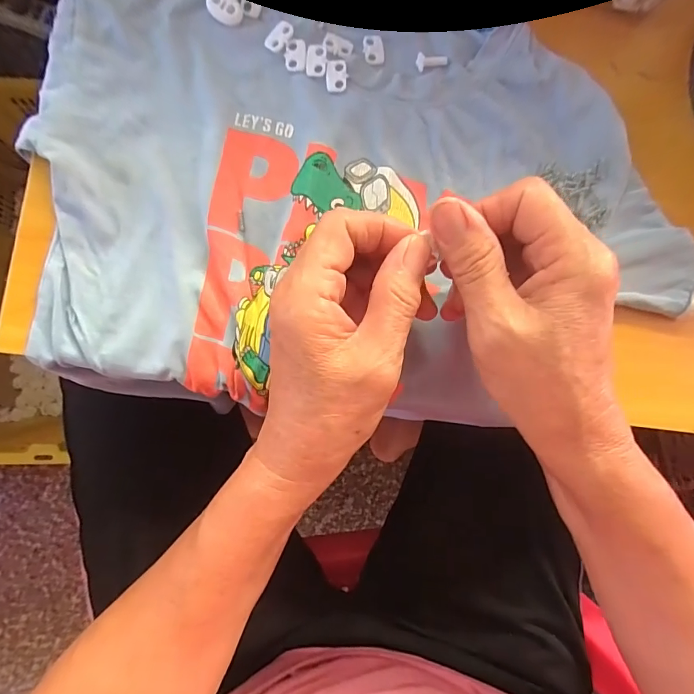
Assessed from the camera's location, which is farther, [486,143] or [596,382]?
[486,143]

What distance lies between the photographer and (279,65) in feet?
0.855

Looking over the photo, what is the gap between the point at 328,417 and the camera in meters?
0.185

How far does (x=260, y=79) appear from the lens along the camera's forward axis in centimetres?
26.0

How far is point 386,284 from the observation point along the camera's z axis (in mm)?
190

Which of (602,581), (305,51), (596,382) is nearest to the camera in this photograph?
(596,382)

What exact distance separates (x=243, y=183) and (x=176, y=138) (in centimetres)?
4.7

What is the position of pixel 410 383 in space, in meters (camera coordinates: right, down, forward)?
(0.038, 0.022, 0.255)

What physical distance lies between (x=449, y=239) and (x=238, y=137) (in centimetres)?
14.8

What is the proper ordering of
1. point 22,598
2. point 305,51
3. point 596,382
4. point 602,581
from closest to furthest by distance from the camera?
1. point 596,382
2. point 602,581
3. point 305,51
4. point 22,598

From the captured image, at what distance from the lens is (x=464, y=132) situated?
26.8 cm

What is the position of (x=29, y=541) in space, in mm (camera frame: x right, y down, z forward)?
(-527, 323, 710)

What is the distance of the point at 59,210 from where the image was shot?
0.772ft

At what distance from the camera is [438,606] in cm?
36.7

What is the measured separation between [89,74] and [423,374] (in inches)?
10.32

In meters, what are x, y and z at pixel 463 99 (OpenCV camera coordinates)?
(0.073, -0.155, 0.268)

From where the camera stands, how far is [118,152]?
246 mm

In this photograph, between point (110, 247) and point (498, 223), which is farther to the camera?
point (110, 247)

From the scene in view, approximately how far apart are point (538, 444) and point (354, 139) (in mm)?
198

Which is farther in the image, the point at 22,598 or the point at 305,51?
the point at 22,598

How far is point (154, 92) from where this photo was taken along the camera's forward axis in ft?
0.837

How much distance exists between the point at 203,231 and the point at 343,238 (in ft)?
0.333

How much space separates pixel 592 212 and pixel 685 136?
11.0 centimetres
